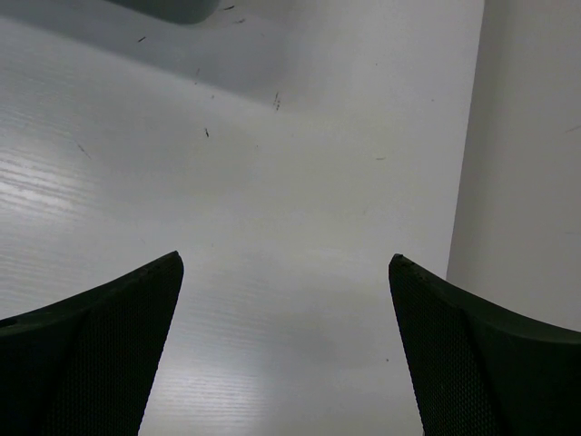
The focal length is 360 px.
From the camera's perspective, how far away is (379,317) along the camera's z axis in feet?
1.14

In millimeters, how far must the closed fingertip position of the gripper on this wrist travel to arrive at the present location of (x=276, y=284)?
162

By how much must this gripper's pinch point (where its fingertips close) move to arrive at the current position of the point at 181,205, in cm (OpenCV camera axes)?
(-8.5, -2.7, 12.7)

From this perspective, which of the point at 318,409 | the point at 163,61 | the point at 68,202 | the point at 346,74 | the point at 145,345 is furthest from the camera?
the point at 346,74

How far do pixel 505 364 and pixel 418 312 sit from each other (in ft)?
0.15

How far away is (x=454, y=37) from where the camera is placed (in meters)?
0.41

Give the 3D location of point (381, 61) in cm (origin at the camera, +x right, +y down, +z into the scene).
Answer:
(8.5, -15.8, 36.3)

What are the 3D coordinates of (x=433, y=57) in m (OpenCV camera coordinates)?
(0.150, -0.176, 0.393)

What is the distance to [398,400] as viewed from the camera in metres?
0.35

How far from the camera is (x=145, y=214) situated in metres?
0.27

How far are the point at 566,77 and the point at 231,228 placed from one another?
0.36m

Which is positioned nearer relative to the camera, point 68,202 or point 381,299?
point 68,202

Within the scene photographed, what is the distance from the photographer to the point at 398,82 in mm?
371

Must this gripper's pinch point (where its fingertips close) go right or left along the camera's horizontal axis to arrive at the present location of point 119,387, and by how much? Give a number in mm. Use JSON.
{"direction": "left", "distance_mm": 44}

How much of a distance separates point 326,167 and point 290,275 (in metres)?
0.10

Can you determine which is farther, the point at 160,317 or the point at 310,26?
the point at 310,26

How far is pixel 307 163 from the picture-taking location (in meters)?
0.32

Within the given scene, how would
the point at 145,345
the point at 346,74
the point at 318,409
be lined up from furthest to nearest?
the point at 346,74
the point at 318,409
the point at 145,345

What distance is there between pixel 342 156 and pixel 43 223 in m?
0.24

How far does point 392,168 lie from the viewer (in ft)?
1.19

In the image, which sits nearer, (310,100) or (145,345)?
(145,345)

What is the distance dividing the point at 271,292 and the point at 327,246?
0.216 ft

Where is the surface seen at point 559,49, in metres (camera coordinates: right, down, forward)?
(0.274, -0.174, 0.370)

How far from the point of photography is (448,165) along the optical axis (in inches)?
15.59

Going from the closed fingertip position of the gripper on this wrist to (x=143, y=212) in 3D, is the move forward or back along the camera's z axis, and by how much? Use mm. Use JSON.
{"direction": "forward", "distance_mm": 116}

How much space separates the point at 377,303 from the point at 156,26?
0.31 meters

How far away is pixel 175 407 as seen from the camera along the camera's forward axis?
0.27 metres
